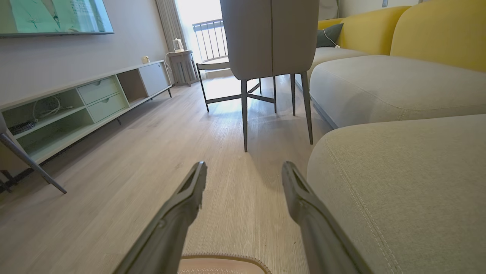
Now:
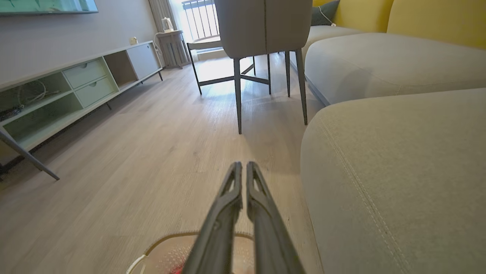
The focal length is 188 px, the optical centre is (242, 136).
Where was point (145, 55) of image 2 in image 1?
[156, 73]
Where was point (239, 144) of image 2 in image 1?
[244, 162]
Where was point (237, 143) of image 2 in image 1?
[242, 161]
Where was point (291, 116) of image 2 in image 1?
[296, 135]
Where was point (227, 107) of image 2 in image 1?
[233, 125]
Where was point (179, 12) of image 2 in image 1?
[190, 33]
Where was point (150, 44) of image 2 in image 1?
[161, 63]
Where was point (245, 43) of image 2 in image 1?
[253, 65]
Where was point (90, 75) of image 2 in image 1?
[103, 92]
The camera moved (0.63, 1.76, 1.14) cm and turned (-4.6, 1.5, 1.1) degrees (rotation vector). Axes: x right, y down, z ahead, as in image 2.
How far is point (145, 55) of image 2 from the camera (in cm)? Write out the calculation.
Same point in image 1: (156, 73)
Lens distortion: small
Without the rotation = (156, 73) rotated by (4.6, -1.5, -1.1) degrees = (146, 57)
Disparity in y = 57 − 55 = 2 px, too small to triangulate
Depth ≈ 230.7 cm
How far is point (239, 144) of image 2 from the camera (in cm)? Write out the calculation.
Same point in image 1: (244, 162)
Lens distortion: small
Without the rotation = (244, 162) rotated by (4.6, -1.5, -1.1) degrees = (239, 147)
Disparity in y = 147 − 144 = 3 px, too small to triangulate
Depth ≈ 101.2 cm
